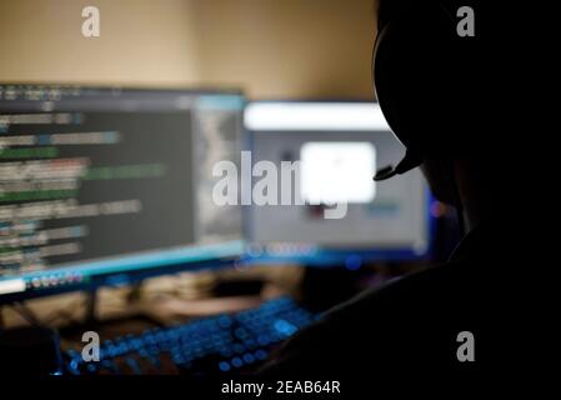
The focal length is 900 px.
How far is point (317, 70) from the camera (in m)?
2.36
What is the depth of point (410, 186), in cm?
222.0
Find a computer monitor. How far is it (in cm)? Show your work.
Location: (335, 179)
Edge pixels: (250, 104), (415, 259)
Apparent size = √((415 − 250)² + (259 − 104)²) = 226 px
True size ≈ 56.0 cm
Depth = focal length × true size / apparent size = 900 × 56.0 / 226 = 223.0 cm
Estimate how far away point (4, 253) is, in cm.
182.2
